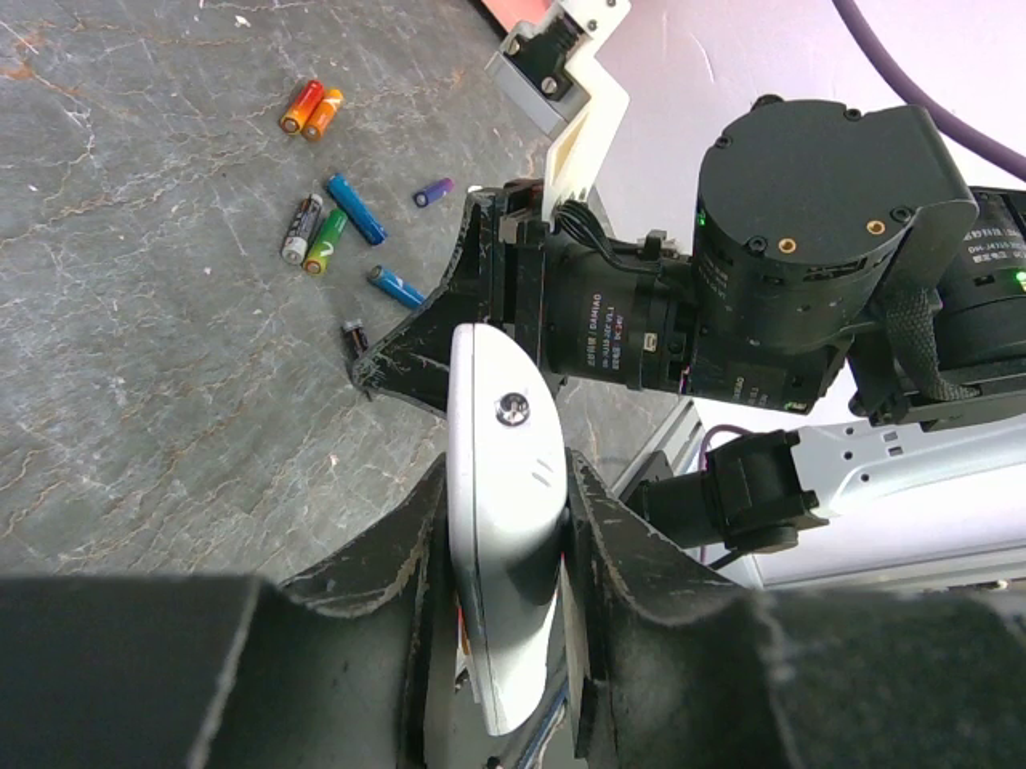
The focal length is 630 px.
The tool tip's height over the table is 13.9 cm.
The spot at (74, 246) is 0.0 cm above the table.
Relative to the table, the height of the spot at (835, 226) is 22.0 cm.
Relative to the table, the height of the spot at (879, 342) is 22.1 cm.
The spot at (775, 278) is 20.2 cm above the table.
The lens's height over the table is 21.7 cm.
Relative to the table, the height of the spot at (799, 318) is 20.3 cm.
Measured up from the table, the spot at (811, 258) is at 21.2 cm.
